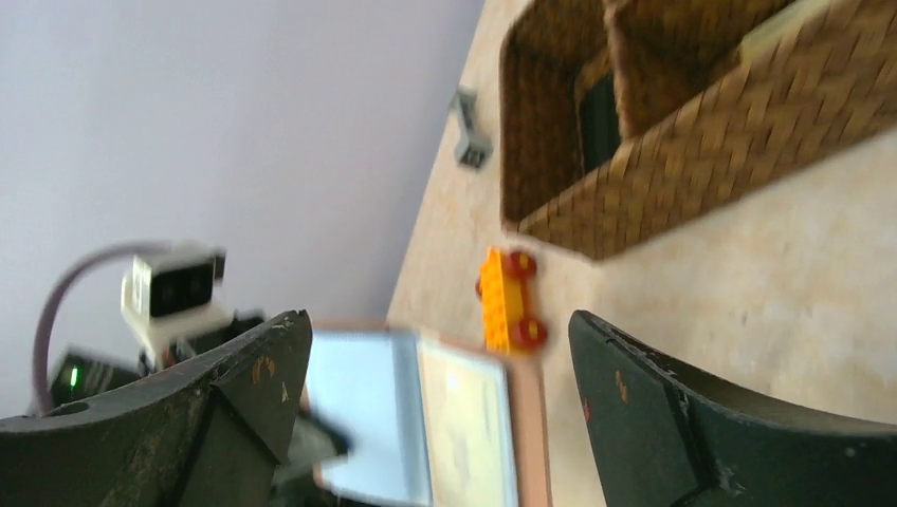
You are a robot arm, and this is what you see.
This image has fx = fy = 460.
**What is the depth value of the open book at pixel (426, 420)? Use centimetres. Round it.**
23 centimetres

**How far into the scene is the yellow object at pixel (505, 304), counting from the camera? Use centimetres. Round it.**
37 centimetres

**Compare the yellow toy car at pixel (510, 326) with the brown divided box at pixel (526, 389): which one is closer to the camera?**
The brown divided box

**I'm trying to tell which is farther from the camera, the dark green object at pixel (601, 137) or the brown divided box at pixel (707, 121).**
The dark green object

